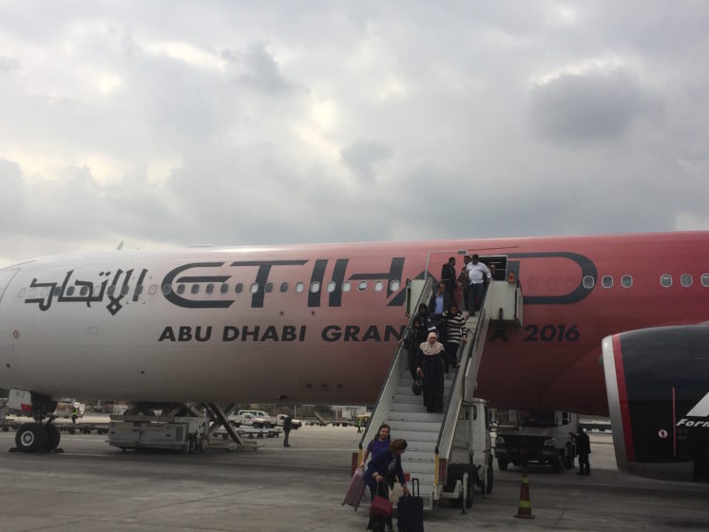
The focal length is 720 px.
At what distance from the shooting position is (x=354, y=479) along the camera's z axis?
8.62 meters

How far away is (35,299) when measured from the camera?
57.5ft

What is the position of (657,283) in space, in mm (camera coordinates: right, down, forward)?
(5409, 316, 12728)

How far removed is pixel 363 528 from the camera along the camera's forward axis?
27.4 feet

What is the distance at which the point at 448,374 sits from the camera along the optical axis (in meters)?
12.1

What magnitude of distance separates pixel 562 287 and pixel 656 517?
184 inches

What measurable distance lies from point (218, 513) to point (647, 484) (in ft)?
32.3

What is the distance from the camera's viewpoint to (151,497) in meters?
10.5

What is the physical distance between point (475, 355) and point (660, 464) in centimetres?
399

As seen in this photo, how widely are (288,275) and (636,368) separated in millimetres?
8175

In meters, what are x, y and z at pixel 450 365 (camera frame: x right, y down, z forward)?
(1.61, 1.66, 11.91)

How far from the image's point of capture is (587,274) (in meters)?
13.3

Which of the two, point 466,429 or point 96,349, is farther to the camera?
point 96,349

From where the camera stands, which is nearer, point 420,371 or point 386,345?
point 420,371

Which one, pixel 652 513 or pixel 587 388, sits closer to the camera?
pixel 652 513

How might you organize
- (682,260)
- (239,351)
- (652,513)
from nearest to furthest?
(652,513) → (682,260) → (239,351)

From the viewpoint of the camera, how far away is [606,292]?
1299 cm

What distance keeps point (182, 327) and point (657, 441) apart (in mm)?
10504

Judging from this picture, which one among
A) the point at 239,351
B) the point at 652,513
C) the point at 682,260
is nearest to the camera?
the point at 652,513

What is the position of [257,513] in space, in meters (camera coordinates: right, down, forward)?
(-1.26, 3.20, 9.25)

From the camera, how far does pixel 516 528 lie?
8566mm

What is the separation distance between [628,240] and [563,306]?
1920 millimetres

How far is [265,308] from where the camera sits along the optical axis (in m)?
15.3
